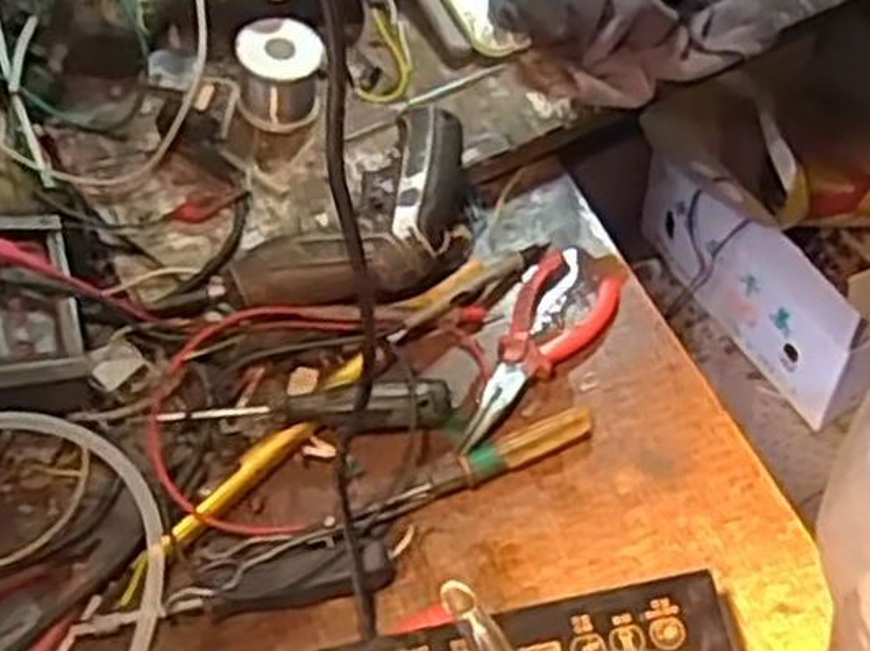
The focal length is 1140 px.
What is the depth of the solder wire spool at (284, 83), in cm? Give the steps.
Opposite edges: (279, 17), (279, 135)
Actual size across the line of sight: about 7.6 cm
Size in the image = 135 - 17 = 118 px
Distance from the camera = focal length * actual size / size in the image = 1140 * 7.6 / 118 = 73.4 cm
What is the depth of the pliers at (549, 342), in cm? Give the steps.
Opposite edges: (583, 250), (463, 453)
Actual size across the line of sight: about 14.4 cm
Size in the image = sqrt((583 - 463)^2 + (453 - 250)^2) = 236 px
Distance from the camera = focal length * actual size / size in the image = 1140 * 14.4 / 236 = 69.6 cm
